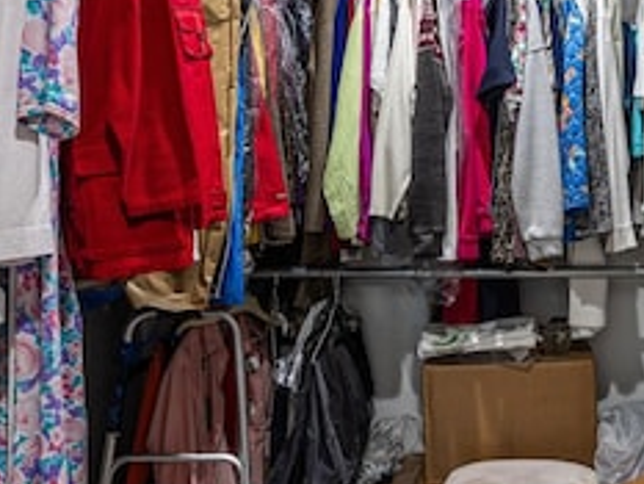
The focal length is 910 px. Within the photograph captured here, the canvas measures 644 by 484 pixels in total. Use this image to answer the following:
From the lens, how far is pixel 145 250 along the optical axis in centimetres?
181

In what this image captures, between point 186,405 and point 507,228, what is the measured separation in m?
1.00

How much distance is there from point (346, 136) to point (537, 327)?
898 millimetres

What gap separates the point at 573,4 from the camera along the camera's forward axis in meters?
2.51

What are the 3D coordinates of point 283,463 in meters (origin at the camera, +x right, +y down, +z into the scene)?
(-0.09, 0.62, 2.72)

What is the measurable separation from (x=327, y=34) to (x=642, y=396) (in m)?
1.60

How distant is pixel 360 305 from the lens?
319cm

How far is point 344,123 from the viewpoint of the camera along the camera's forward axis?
8.56 feet

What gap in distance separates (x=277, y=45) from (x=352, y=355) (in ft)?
3.30

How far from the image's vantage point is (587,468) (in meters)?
2.51

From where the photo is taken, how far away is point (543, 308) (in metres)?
3.03

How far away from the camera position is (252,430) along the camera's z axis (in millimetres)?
2774

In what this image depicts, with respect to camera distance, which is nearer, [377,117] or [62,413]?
[62,413]

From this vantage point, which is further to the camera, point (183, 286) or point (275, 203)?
point (275, 203)

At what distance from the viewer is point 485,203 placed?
2.53m

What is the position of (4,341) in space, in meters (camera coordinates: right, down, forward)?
(-0.57, 0.18, 1.89)

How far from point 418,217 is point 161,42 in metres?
0.97

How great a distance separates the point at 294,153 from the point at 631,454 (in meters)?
1.33

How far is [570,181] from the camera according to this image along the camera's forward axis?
8.13 ft

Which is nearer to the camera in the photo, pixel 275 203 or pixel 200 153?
pixel 200 153

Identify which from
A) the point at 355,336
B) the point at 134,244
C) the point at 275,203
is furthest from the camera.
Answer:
the point at 355,336

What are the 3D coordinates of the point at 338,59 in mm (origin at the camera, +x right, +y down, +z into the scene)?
(55, -525, 2650)

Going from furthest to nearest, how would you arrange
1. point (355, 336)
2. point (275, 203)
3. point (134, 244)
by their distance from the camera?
point (355, 336)
point (275, 203)
point (134, 244)
